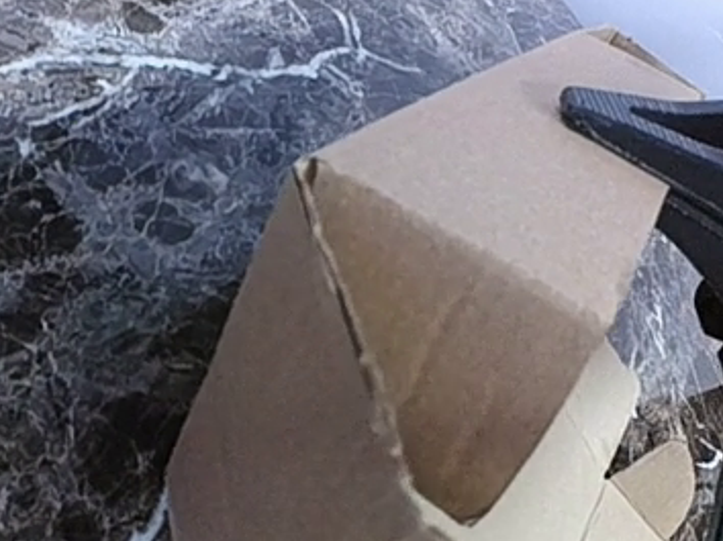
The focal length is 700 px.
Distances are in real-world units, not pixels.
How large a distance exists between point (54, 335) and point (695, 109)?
16.6cm

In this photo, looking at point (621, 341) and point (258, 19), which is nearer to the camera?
point (258, 19)

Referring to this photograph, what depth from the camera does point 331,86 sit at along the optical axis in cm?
28.8

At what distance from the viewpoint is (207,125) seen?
229 mm

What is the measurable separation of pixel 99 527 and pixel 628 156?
0.144 metres

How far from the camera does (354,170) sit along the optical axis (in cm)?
10.1

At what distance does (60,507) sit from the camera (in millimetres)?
143

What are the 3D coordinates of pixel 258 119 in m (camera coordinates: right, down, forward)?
(-0.036, -0.055, 0.248)

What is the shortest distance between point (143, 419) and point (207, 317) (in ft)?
0.125

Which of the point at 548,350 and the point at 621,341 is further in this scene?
the point at 621,341

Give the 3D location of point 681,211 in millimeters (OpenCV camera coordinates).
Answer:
(68, -13, 138)

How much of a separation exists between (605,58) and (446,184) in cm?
12.5

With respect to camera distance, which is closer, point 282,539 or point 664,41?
point 282,539

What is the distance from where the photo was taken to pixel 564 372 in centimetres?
9.0

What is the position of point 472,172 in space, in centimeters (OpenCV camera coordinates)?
(1.8, -1.6, 11.1)

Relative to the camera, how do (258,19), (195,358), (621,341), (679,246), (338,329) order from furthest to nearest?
1. (621,341)
2. (258,19)
3. (195,358)
4. (679,246)
5. (338,329)

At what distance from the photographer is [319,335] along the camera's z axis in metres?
0.094

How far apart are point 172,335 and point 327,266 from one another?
0.338 ft

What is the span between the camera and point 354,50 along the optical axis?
31.5 centimetres

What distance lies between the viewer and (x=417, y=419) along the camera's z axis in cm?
9.9

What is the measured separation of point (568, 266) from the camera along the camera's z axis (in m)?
0.097

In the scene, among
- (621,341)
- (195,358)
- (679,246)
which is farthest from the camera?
(621,341)

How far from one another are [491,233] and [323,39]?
229 mm
